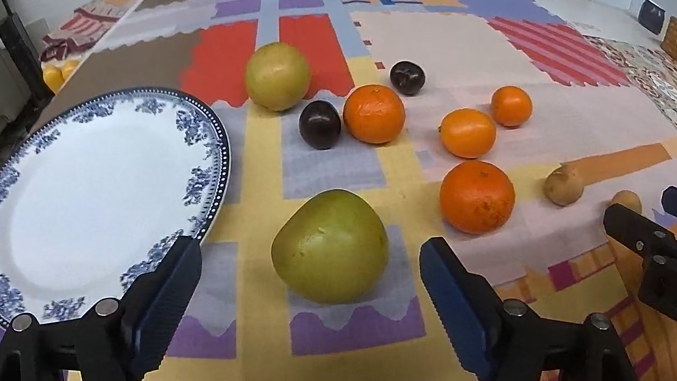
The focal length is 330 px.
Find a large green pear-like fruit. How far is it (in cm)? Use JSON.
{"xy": [330, 252], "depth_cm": 11.6}
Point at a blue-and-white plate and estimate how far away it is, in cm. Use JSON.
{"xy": [97, 196], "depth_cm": 18.4}
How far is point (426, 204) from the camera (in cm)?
17.7
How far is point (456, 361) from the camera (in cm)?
11.5
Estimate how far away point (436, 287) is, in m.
0.092
